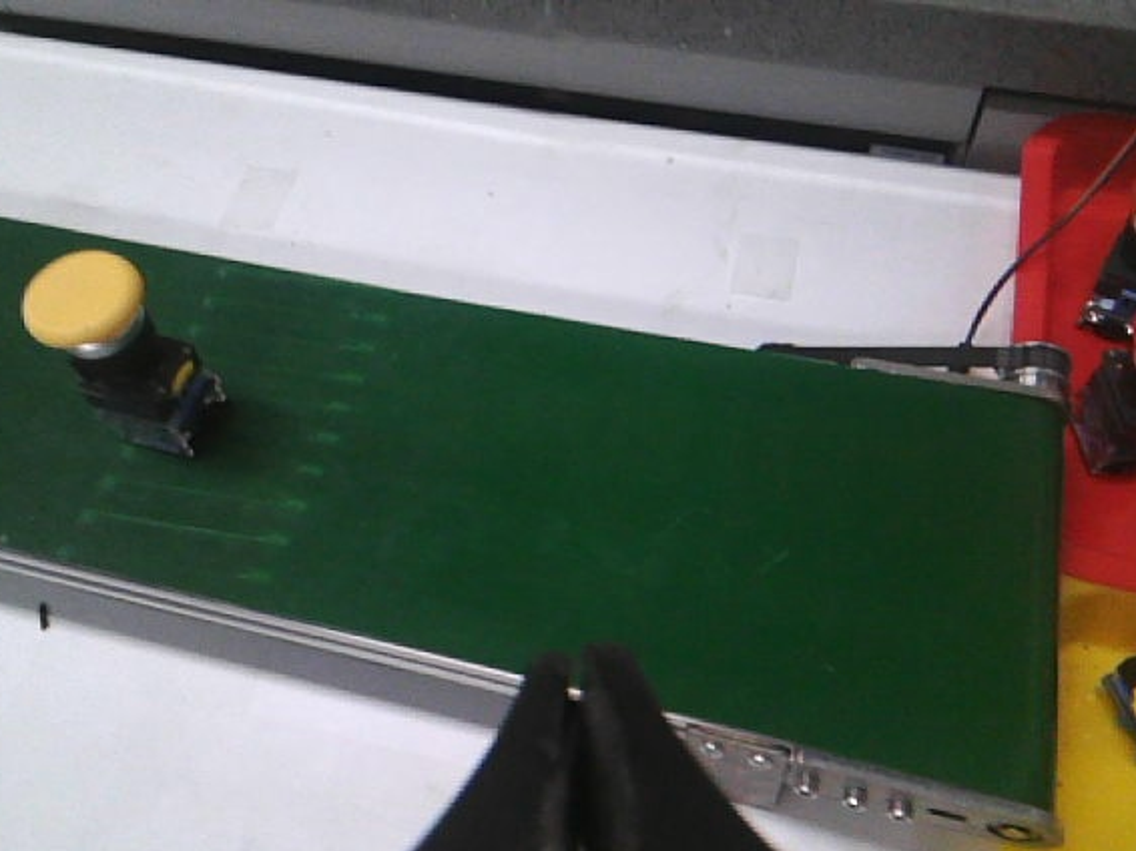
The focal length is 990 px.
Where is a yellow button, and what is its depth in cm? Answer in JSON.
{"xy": [83, 300], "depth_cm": 32.8}
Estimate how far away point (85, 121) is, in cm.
59.6
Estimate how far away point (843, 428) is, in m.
0.365
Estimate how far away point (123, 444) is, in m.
0.384
